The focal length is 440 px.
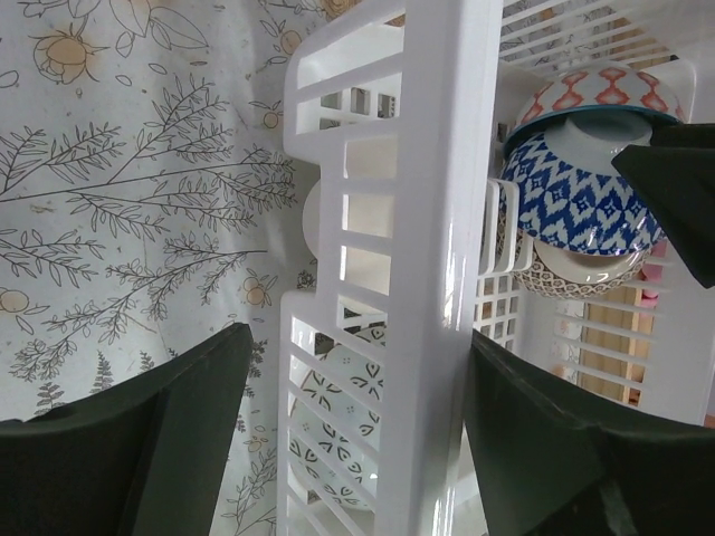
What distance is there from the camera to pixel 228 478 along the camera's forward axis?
248mm

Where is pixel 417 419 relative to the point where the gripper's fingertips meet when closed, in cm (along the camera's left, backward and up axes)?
(-2.0, 2.0, -2.5)

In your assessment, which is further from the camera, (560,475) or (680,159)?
(680,159)

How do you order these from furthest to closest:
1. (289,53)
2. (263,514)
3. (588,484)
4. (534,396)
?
(263,514)
(289,53)
(534,396)
(588,484)

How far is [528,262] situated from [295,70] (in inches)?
7.79

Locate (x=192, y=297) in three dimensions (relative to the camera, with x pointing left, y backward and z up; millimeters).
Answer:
(84, -218, -13)

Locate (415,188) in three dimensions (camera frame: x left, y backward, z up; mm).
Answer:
(-15, -126, 24)

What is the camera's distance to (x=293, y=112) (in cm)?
20.2

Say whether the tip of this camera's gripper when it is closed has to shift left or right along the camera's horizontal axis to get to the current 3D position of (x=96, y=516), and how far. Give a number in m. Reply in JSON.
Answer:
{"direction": "left", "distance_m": 0.036}

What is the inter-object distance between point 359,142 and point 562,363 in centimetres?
31.8

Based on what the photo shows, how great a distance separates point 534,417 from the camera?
0.260 ft

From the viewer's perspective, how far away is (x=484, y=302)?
35.0 centimetres

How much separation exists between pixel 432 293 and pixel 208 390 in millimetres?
64

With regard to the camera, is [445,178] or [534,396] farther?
[445,178]

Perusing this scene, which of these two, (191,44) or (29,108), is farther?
(191,44)

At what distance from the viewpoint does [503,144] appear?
319mm

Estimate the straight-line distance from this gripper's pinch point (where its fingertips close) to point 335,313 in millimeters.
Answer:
33

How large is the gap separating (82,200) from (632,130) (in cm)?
29.7

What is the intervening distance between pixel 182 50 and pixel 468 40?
143mm

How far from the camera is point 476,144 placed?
0.12 metres

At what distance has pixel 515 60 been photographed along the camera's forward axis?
302 mm

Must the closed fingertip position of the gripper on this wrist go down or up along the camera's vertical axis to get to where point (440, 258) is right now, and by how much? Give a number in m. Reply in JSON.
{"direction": "up", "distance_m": 0.022}

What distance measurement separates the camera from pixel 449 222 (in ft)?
0.39

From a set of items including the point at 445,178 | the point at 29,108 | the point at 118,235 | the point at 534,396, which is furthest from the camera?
the point at 118,235

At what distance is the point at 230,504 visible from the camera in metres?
0.25

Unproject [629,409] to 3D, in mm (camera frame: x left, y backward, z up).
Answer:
(-47, -76, -24)

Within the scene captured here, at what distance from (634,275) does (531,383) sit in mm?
257
